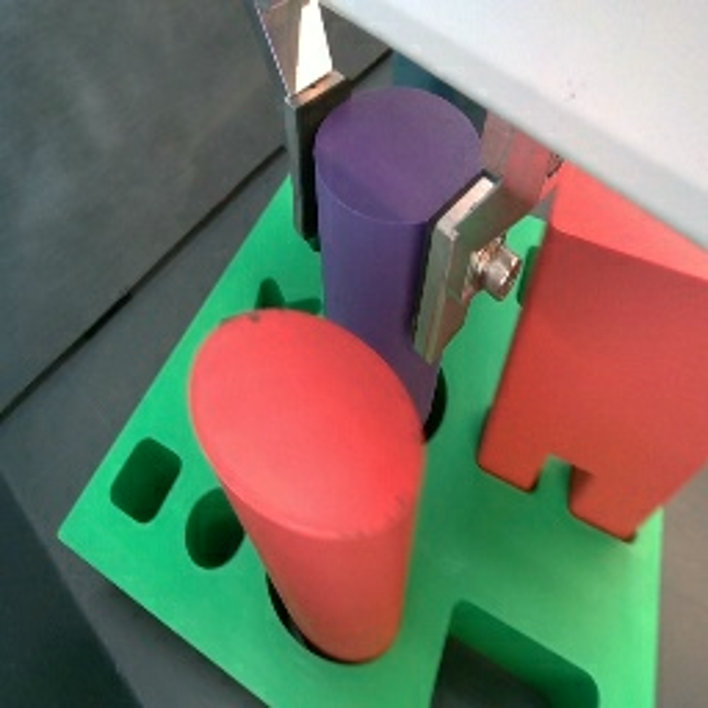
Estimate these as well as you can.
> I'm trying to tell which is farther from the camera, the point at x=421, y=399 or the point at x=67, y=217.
point at x=67, y=217
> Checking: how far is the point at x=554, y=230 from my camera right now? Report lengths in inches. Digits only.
4.3
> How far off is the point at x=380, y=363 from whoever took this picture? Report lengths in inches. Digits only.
3.6
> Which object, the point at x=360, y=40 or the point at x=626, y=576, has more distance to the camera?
point at x=360, y=40
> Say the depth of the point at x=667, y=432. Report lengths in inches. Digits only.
5.1
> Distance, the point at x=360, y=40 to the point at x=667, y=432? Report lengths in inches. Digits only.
15.6
